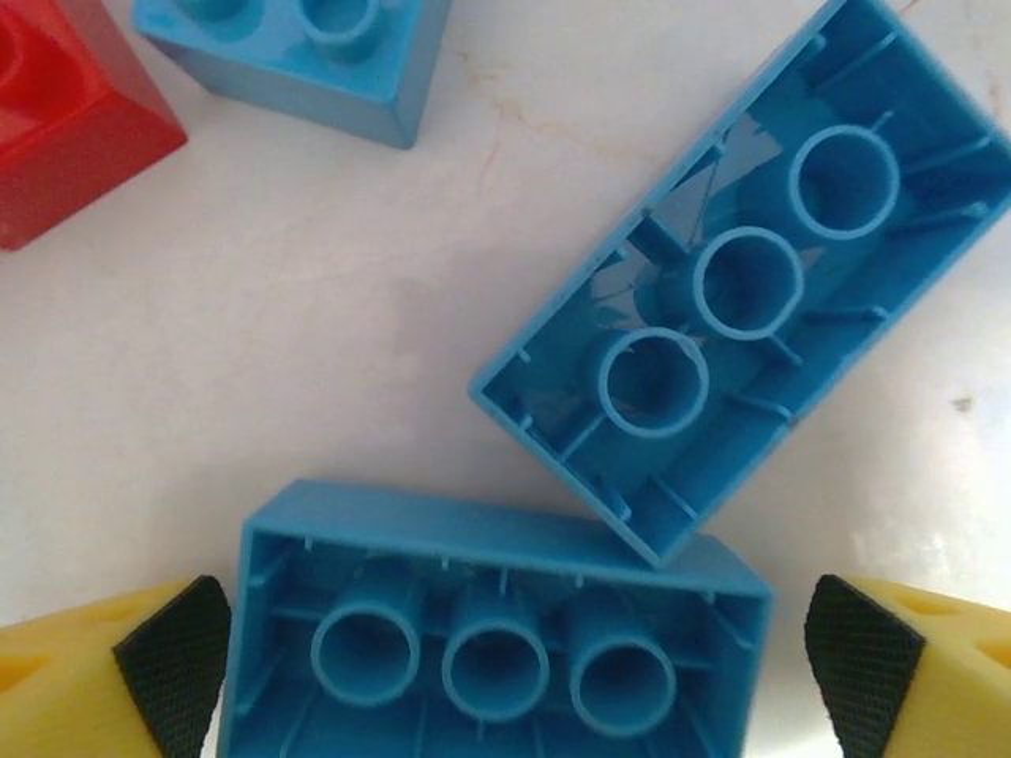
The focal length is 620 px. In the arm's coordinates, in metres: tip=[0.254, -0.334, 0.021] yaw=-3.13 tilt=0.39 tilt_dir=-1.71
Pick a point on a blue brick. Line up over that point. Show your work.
Blue brick: at (408, 624)
Going straight down, the gripper lands at: (516, 609)
Error right in the image ≈ -0.014 m
Error up in the image ≈ 0.006 m, ignoring height (the point only appears below the landing spot because of the viewpoint)
Image right, in the arm's axes = (cos(yaw), sin(yaw)) = (cos(-3.13), sin(-3.13)) = (-1.000, -0.012)
Image up, in the arm's axes = (-sin(yaw), cos(yaw)) = (0.012, -1.000)
Move = error right × image right + error up × image up = -0.014 × (-1.000, -0.012) + 0.006 × (0.012, -1.000) = (0.014, -0.006) m
Target = tip + move = (0.254, -0.334) + (0.014, -0.006) = (0.268, -0.340) m
Length of the move = √(0.014² + (-0.006)²) = 0.015 m
Already lined up (within 0.02 m)? 0.015 < 0.02, so yes
